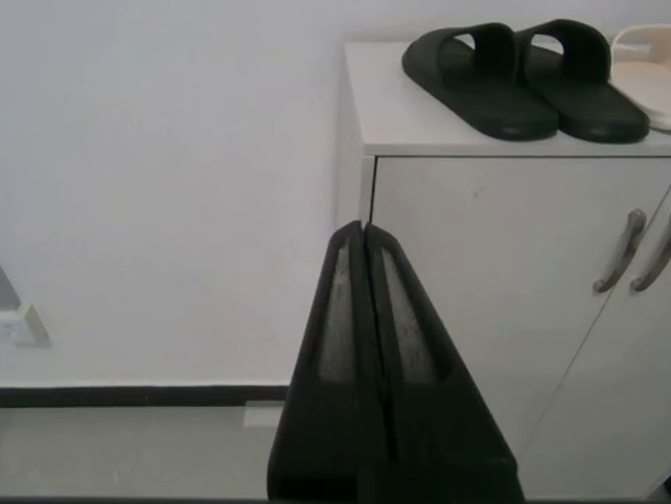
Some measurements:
**Looking at this photo, what's the depth of the surface at [168, 113]? I need it in mm.**
549

**Tell me if the surface at [485, 73] is nearer to the camera than 300mm.**
Nope

**Tell me the distance between the camera and the surface at [521, 282]. I need it in mm.**
399

**Compute the depth of the surface at [136, 55] in camera coordinates. I need it in mm.**
507

**Let me know the depth of the surface at [173, 466]. I need it in mm.**
820

**Which one's further back, the surface at [189, 155] or the surface at [578, 488]?**
surface at [578, 488]

